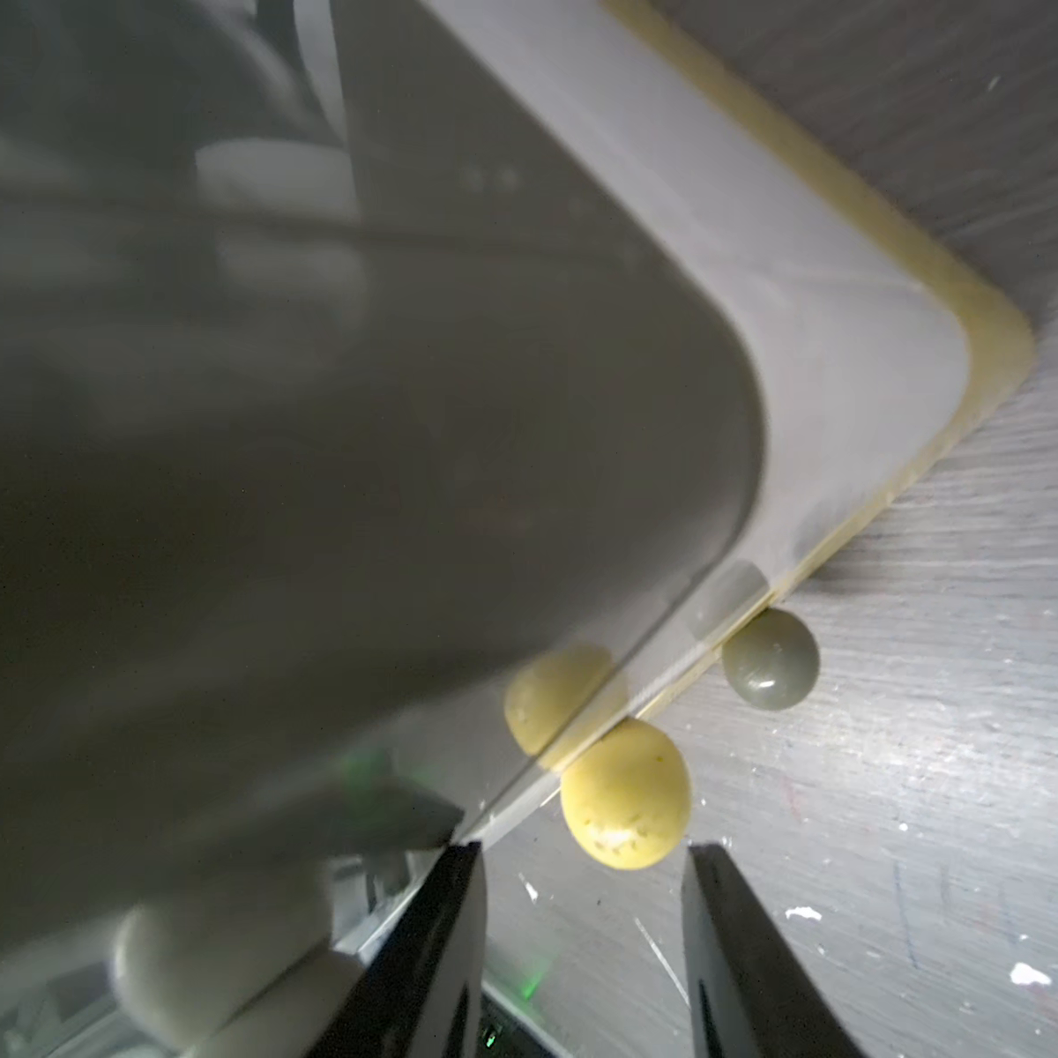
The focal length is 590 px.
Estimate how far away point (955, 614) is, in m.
0.175
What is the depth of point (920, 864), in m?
0.202
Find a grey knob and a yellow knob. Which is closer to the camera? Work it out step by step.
Grey knob: pixel (770, 659), depth ≈ 17.1 cm
Yellow knob: pixel (624, 791), depth ≈ 12.2 cm
Depths: 12.2 < 17.1
Closer to the camera: yellow knob
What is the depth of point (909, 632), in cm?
18.6
